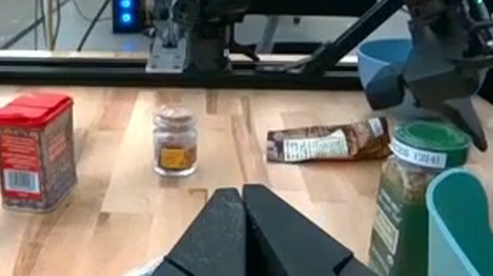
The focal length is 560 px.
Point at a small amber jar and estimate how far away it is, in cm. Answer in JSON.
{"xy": [174, 120], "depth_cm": 50.6}
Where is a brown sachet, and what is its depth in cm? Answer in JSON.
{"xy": [351, 141], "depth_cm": 55.2}
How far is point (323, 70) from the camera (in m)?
0.75
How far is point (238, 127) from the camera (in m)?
0.63
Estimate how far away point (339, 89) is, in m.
0.76
